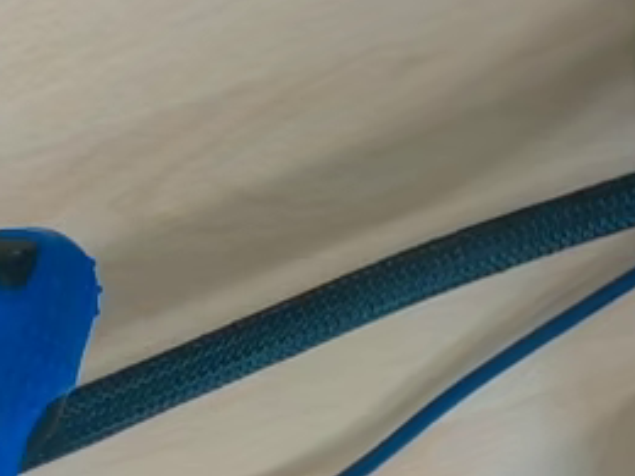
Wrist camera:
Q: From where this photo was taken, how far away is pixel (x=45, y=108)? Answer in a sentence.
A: The z-distance from the camera to pixel (x=45, y=108) is 25.0 cm.
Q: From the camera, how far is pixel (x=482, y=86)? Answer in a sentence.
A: In camera coordinates, pixel (x=482, y=86) has a depth of 26.2 cm.
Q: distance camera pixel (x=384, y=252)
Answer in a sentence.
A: In this image, the depth of pixel (x=384, y=252) is roughly 27.0 cm.
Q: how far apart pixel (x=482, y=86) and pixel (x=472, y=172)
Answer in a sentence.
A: The segment joining pixel (x=482, y=86) and pixel (x=472, y=172) has a length of 2.4 cm.
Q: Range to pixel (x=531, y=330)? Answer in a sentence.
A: The distance between the camera and pixel (x=531, y=330) comes out to 28.1 cm.
